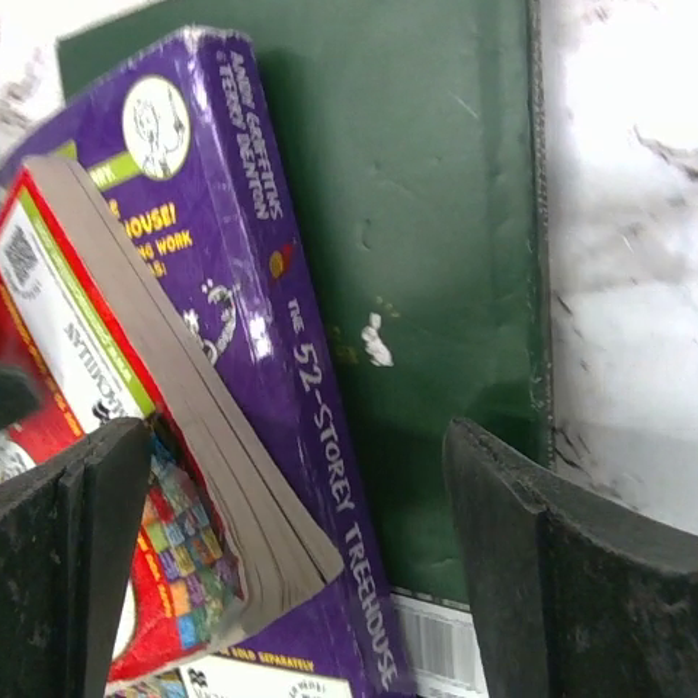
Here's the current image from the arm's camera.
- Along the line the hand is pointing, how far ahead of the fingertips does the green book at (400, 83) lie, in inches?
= 2.4
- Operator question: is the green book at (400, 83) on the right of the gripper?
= Yes.
